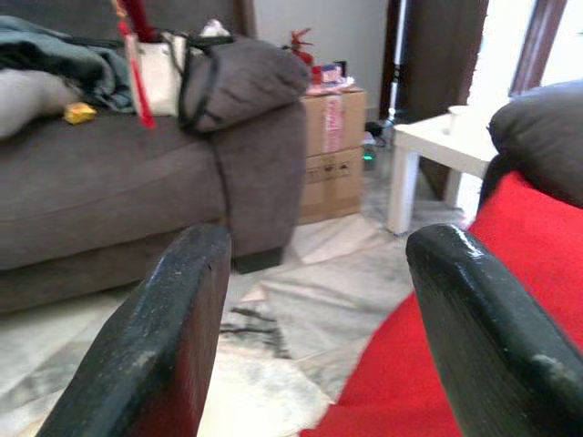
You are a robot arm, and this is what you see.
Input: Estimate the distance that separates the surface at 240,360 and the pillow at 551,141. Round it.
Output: Looks like 0.68 meters.
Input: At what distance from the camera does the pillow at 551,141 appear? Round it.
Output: 0.44 meters, roughly.
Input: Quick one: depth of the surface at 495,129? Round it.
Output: 0.50 meters.
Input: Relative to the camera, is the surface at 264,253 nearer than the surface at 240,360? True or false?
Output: false
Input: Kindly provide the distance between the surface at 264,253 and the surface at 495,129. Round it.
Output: Somewhere around 0.63 meters.
